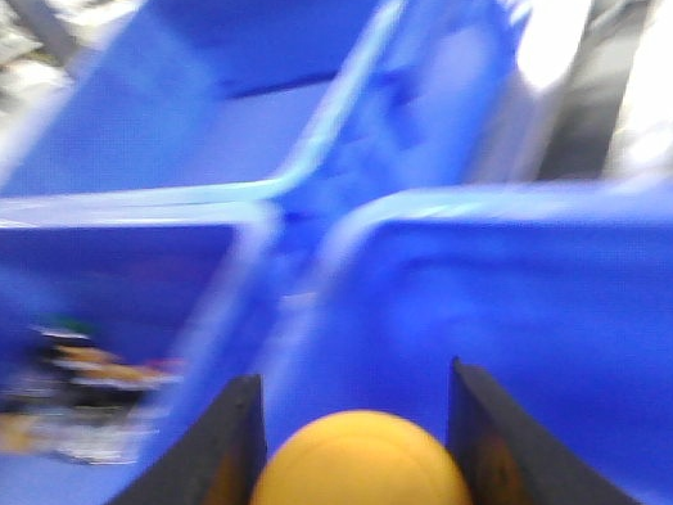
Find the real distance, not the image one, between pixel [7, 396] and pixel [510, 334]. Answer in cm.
approx. 48 centimetres
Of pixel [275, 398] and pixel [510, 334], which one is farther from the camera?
pixel [510, 334]
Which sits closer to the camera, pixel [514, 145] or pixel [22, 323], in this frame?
pixel [514, 145]
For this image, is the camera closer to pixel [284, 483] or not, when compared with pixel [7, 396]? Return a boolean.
true
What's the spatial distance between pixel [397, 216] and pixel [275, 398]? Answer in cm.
approx. 9 centimetres
